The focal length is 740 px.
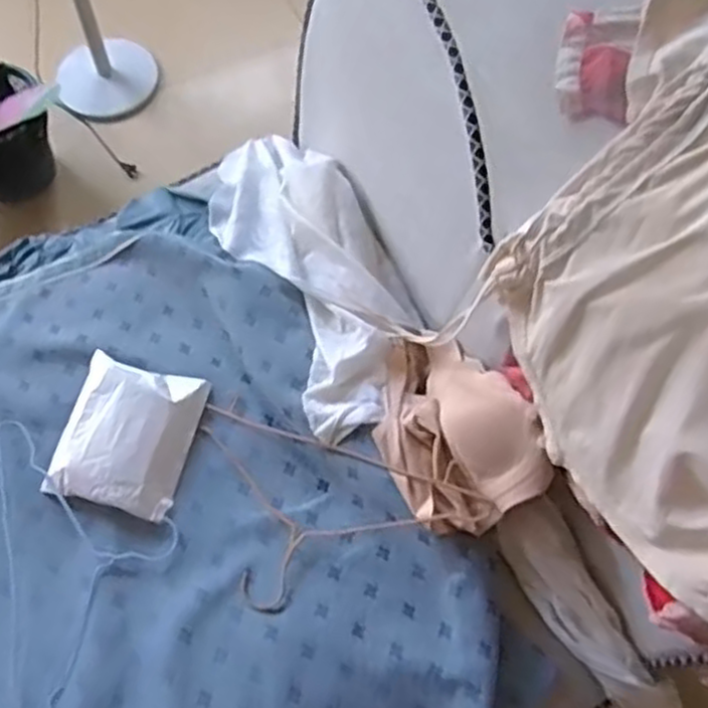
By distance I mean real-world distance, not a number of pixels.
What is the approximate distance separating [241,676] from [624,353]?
0.540m

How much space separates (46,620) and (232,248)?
1.805 feet

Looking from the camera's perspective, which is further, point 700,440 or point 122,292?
point 122,292

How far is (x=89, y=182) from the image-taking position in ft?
5.737

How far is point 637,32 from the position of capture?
2.419 feet

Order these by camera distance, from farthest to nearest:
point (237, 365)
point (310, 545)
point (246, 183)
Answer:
point (246, 183), point (237, 365), point (310, 545)

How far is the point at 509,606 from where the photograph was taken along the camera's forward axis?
898mm

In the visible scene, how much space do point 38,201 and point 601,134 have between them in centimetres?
142.3

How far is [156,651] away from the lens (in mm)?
840

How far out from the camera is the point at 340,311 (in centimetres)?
101.5

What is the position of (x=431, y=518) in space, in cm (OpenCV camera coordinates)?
(8.8, 19.0, 87.8)

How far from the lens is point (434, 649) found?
2.835 ft

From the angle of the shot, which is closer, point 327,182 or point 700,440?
point 700,440

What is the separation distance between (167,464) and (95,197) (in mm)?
1052

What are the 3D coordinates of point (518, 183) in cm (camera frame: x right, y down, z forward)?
(17.1, -18.0, 79.5)

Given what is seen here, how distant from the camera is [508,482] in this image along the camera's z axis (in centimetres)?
86.2

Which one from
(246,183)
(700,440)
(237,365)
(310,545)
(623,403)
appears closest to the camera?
(700,440)

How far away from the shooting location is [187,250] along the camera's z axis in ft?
3.415

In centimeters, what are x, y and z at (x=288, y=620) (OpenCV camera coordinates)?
(-7.9, 31.0, 87.1)

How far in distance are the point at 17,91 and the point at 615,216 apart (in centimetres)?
139.6

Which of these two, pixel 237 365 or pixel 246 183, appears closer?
pixel 237 365

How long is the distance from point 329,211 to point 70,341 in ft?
1.341

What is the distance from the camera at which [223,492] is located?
0.926m
